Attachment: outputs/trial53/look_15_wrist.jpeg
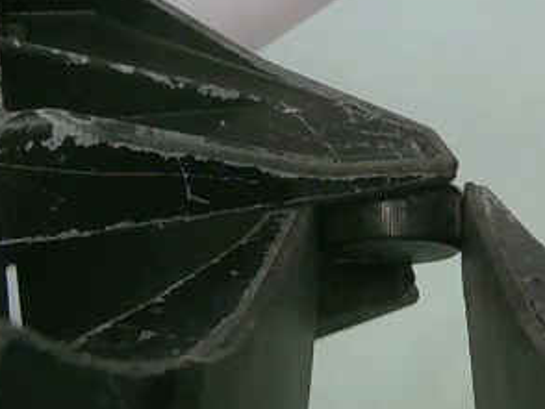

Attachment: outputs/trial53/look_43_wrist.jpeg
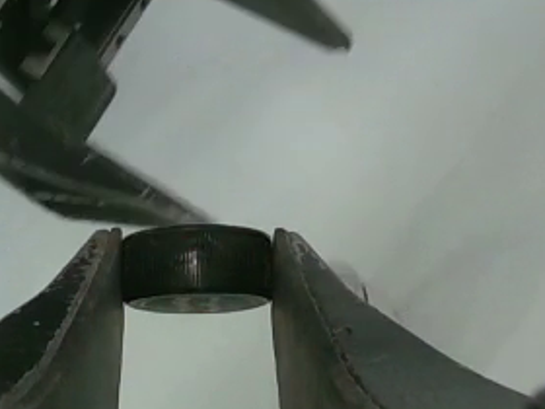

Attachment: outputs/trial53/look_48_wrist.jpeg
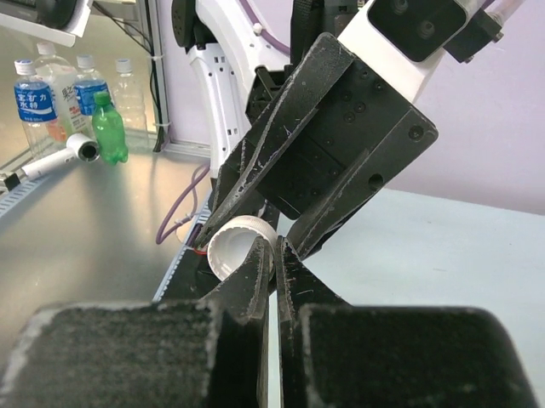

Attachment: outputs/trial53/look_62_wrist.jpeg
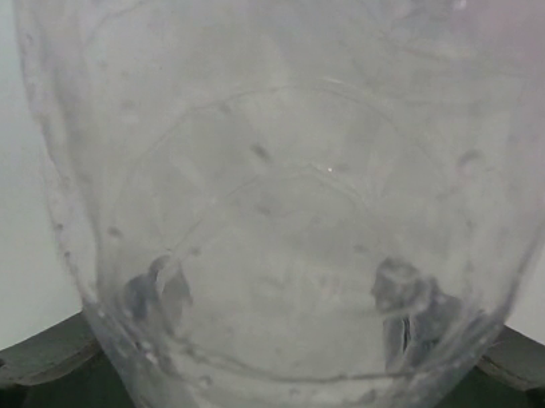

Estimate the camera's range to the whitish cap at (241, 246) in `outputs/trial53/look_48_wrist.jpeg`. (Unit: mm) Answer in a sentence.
It's roughly 160 mm from the lens.
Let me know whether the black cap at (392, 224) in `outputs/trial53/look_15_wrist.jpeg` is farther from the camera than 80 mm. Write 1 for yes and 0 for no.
1
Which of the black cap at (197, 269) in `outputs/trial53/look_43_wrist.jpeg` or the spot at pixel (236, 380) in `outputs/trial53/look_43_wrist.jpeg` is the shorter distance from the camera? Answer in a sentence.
The black cap at (197, 269) in `outputs/trial53/look_43_wrist.jpeg` is nearer.
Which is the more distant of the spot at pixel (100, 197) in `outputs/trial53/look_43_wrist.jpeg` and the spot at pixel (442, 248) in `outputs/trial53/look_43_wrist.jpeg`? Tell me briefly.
The spot at pixel (442, 248) in `outputs/trial53/look_43_wrist.jpeg`, by depth.
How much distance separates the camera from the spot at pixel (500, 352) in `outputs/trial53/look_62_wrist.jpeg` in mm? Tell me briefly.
84 mm from the camera.
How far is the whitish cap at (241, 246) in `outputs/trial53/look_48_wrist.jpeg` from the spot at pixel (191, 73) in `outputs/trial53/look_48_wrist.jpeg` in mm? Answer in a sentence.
It comes to 711 mm.
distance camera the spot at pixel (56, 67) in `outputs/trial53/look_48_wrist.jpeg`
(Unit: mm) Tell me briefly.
Maybe 686 mm.
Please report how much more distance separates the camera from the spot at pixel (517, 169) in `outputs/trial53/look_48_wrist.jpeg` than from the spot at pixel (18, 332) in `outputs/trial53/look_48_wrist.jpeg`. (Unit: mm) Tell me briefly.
About 342 mm further away.
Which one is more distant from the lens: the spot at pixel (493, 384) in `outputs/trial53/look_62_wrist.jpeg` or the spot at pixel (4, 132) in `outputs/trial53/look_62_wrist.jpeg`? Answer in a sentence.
I think the spot at pixel (4, 132) in `outputs/trial53/look_62_wrist.jpeg`.
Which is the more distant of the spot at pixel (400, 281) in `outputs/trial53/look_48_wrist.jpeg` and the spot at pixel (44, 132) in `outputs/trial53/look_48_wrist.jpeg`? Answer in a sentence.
That's the spot at pixel (44, 132) in `outputs/trial53/look_48_wrist.jpeg`.
